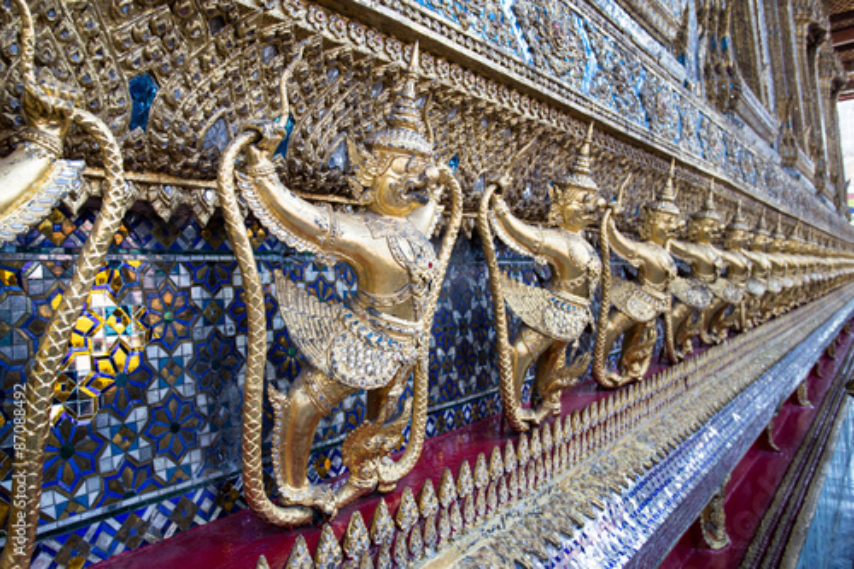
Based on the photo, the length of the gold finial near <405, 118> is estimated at 6 inches.
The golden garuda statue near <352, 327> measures 9 inches across.
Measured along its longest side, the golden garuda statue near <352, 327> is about 24 inches.
